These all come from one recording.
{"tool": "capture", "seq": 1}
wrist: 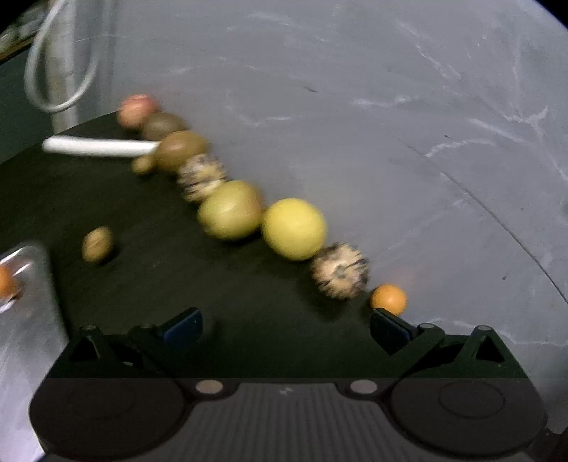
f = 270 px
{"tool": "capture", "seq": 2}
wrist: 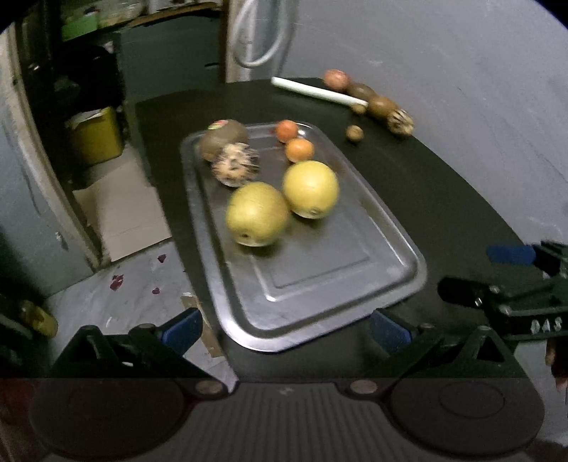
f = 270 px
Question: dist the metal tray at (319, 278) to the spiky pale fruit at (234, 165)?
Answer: The distance is about 5.6 in.

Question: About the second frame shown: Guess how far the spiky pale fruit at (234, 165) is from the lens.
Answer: The spiky pale fruit at (234, 165) sits about 10.3 in away.

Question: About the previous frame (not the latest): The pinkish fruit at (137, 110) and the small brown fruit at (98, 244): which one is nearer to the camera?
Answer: The small brown fruit is closer.

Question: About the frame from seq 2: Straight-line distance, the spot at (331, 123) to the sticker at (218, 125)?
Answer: About 8.9 in, straight-line.

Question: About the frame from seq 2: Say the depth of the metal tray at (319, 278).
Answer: Roughly 9.4 in.

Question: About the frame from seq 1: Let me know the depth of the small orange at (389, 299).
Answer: That's 8.9 in.

